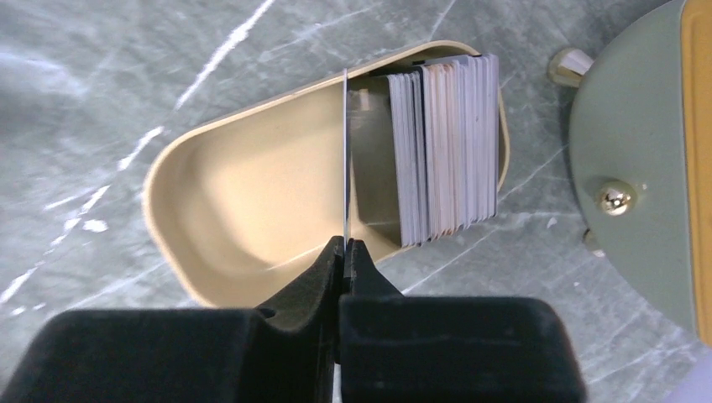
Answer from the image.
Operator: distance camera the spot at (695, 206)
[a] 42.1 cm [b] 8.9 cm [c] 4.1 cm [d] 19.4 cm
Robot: d
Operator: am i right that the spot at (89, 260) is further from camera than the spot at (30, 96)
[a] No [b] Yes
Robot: b
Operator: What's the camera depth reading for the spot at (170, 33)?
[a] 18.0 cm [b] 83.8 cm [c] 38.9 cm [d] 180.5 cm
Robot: a
